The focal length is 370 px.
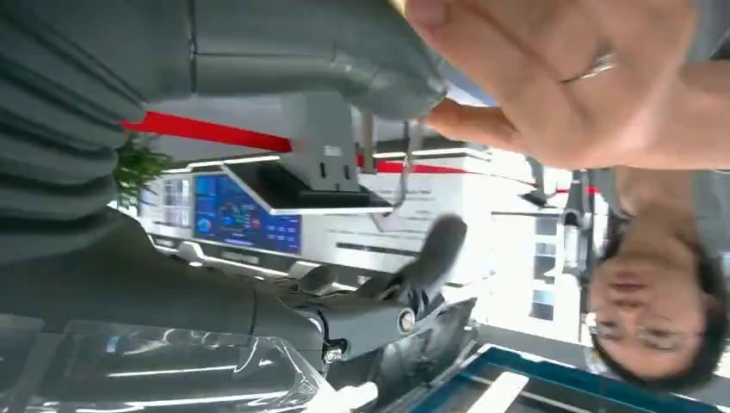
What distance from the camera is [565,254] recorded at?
176.9 cm

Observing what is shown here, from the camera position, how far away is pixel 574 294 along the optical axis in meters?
5.511
